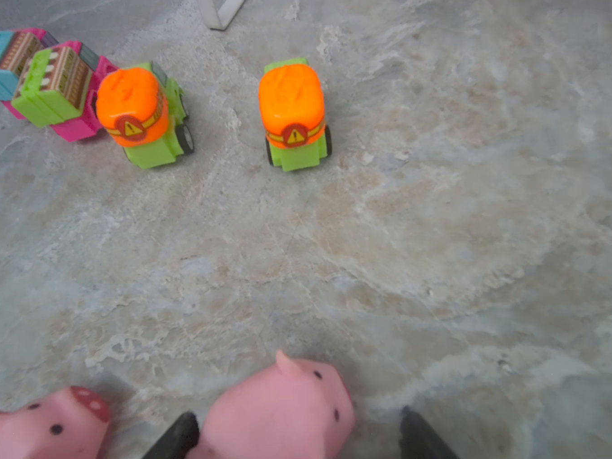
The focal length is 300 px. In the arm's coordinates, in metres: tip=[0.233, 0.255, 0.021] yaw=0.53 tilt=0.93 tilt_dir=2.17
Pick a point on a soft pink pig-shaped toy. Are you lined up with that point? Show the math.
Soft pink pig-shaped toy: at (279, 422)
Where the gripper would land if lowered vertically: (296, 429)
Offset right in the image ≈ -0.003 m
Offset up in the image ≈ 0.002 m
Image right, in the arm's axes = (cos(yaw), sin(yaw)) = (cos(0.53), sin(0.53)) = (0.863, 0.506)
Image up, in the arm's axes = (-sin(yaw), cos(yaw)) = (-0.506, 0.863)
Move = offset right × image right + offset up × image up = -0.003 × (0.863, 0.506) + 0.002 × (-0.506, 0.863) = (-0.004, 0.000) m
Goal = tip + move = (0.233, 0.255) + (-0.004, 0.000) = (0.229, 0.255) m
Length of the move = √((-0.004)² + 0.000²) = 0.004 m
Lined up (within 0.02 m)? 0.004 < 0.02, so yes
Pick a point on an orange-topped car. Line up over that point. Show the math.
Orange-topped car: at (291, 90)
Where the gripper would land if lowered vertically: (296, 429)
Offset right in the image ≈ 0.002 m
Offset up in the image ≈ 0.108 m
Image right, in the arm's axes = (cos(yaw), sin(yaw)) = (cos(0.53), sin(0.53)) = (0.863, 0.506)
Image up, in the arm's axes = (-sin(yaw), cos(yaw)) = (-0.506, 0.863)
Move = offset right × image right + offset up × image up = 0.002 × (0.863, 0.506) + 0.108 × (-0.506, 0.863) = (-0.053, 0.094) m
Goal = tip + move = (0.233, 0.255) + (-0.053, 0.094) = (0.180, 0.349) m
Length of the move = √((-0.053)² + 0.094²) = 0.108 m
Lined up before moving (within 0.02 m)? 0.108 ≥ 0.02, so no
